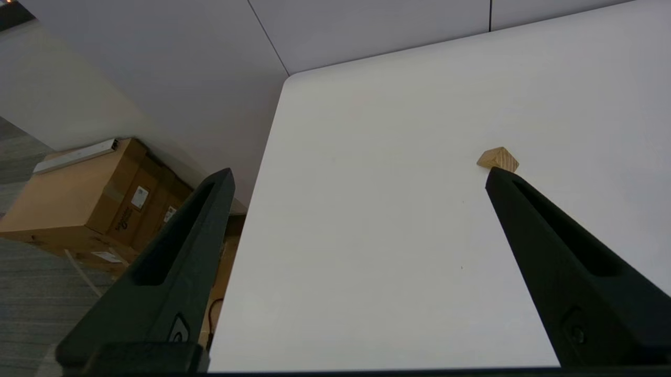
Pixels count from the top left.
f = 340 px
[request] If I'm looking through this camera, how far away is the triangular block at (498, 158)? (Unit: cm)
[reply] 44 cm from the camera.
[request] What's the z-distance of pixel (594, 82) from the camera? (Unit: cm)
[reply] The camera is 47 cm from pixel (594, 82).
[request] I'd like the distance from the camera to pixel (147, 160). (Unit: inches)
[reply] Approximately 43 in.
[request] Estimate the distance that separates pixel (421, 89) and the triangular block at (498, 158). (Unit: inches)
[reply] That's roughly 8 in.
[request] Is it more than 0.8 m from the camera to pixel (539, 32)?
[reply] No
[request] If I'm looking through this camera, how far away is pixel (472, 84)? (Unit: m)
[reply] Roughly 0.53 m from the viewpoint.
